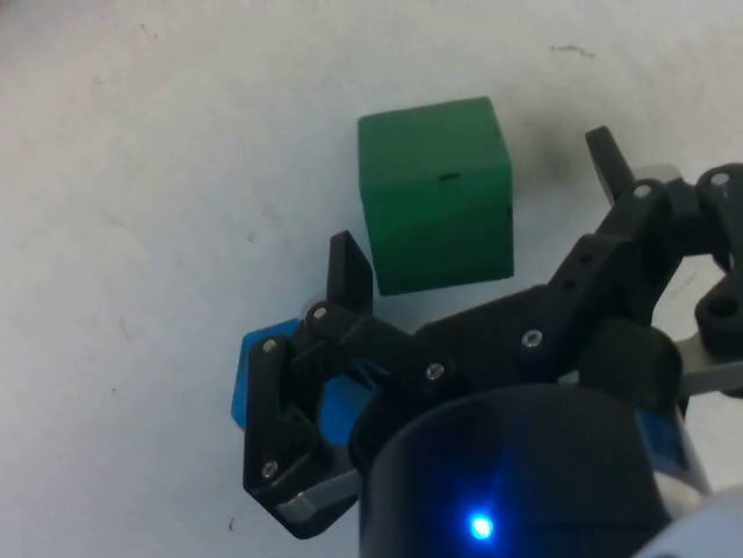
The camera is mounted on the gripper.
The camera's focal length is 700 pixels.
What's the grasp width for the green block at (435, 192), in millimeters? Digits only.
49
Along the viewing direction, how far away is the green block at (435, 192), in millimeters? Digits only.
229
